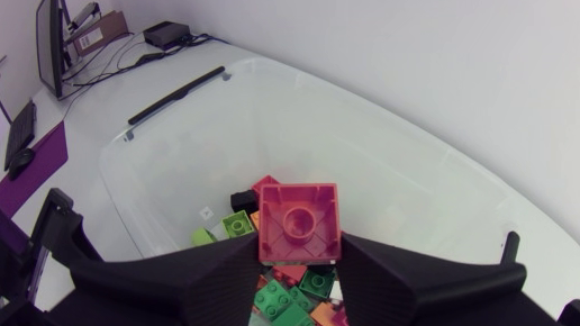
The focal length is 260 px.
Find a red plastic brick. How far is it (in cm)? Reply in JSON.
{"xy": [298, 206], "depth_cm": 10.4}
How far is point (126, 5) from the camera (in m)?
1.20
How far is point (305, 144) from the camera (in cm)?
25.9
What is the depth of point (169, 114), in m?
0.20
